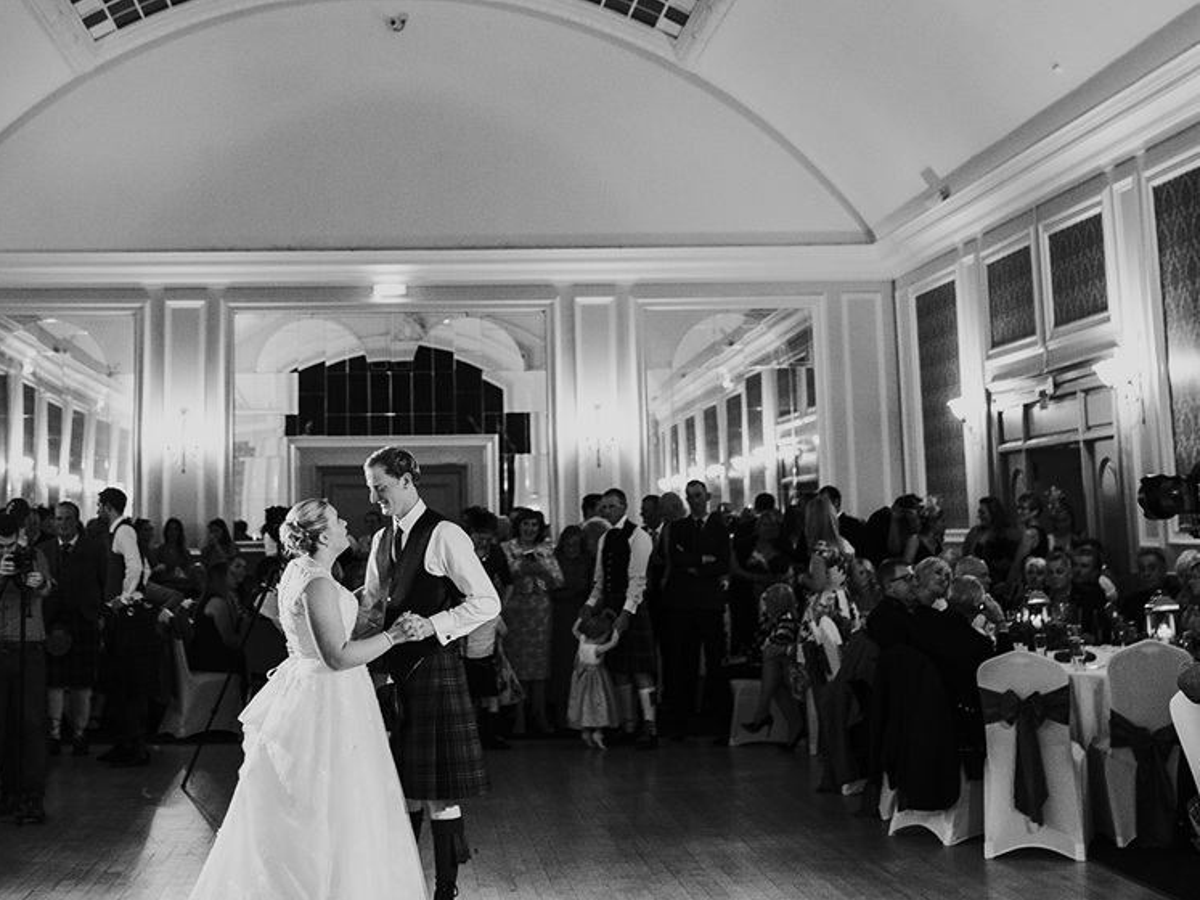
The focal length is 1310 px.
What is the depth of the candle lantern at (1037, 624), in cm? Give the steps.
Edge pixels: (1036, 590), (1034, 651)
Real span ≈ 29.2 cm
Apparent span = √((1036 − 1034)² + (651 − 590)²) = 61 px
Distance from the camera = focal length × real span ÷ apparent span = 1310 × 29.2 ÷ 61 = 627.1 cm
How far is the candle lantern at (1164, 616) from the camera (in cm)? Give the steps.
Edge pixels: (1162, 594), (1162, 643)
Real span ≈ 21.9 cm
Apparent span = 643 − 594 = 49 px
Distance from the camera = focal length × real span ÷ apparent span = 1310 × 21.9 ÷ 49 = 585.5 cm
